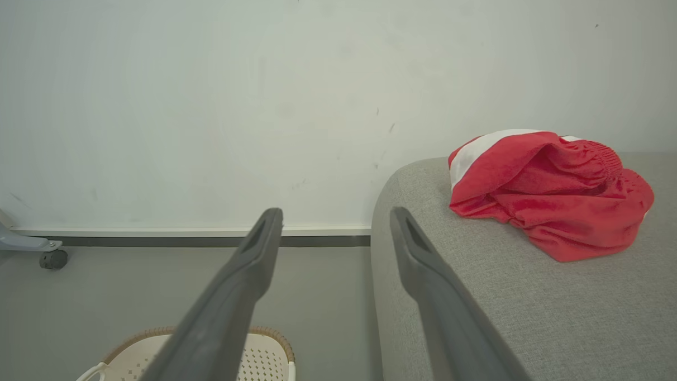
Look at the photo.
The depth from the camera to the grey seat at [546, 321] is 0.20 meters.
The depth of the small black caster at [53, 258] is 0.71 meters.
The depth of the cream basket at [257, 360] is 0.43 meters.
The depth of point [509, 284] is 0.23 meters.
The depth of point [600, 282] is 0.21 meters.
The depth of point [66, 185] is 0.72 meters.
